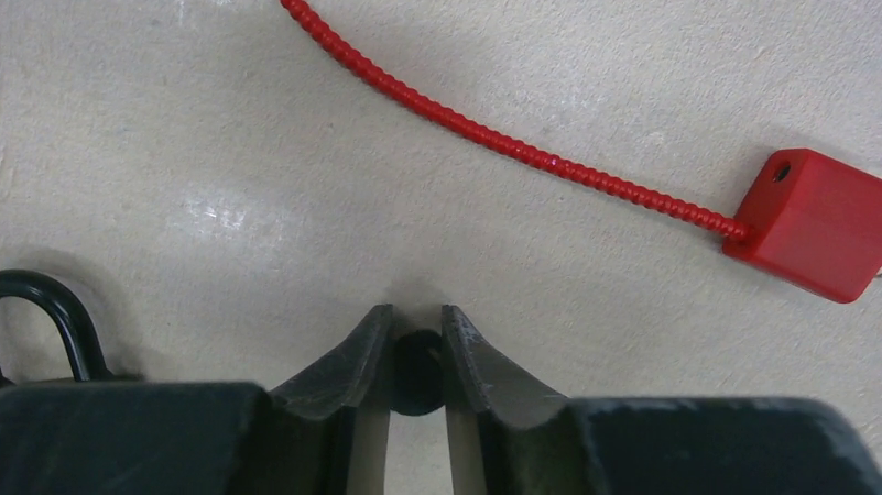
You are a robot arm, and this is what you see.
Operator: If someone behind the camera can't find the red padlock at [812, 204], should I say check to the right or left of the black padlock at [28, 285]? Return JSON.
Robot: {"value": "right"}
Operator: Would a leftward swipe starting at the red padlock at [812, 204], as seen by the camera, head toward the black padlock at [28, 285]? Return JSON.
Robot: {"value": "yes"}
